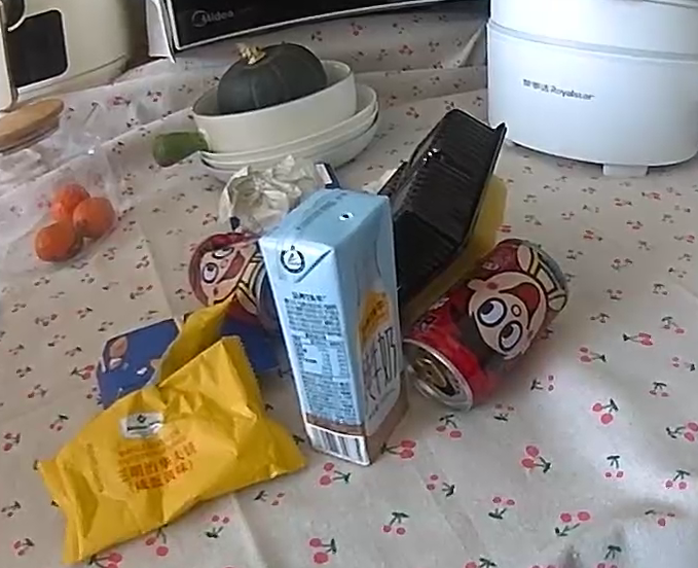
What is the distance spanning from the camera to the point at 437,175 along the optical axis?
1.028ft

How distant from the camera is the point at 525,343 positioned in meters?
0.312

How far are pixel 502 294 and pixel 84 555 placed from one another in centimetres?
23.8

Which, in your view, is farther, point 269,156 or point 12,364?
point 269,156

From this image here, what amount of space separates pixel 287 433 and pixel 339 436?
2.9 cm

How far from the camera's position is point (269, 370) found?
36.2 centimetres

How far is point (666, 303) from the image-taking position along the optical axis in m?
0.361

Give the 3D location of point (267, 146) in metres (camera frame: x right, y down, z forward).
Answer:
(-0.071, -0.119, 0.533)

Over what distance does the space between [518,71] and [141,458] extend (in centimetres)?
44.4

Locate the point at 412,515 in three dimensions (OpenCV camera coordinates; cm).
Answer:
(2.7, 10.3, 26.8)

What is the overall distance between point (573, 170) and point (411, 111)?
0.680 feet

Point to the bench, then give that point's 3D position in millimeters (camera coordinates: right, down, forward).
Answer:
[480, 545], at (55, 111, 249)

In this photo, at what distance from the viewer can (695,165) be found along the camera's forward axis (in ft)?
1.822

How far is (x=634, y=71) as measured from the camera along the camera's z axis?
0.474 metres

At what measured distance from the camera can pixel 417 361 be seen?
31.1 cm

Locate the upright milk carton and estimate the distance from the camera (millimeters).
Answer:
[340,325], 252 millimeters

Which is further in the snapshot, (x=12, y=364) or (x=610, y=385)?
(x=12, y=364)

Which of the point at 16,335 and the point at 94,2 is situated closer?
the point at 16,335

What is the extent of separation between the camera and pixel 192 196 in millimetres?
571
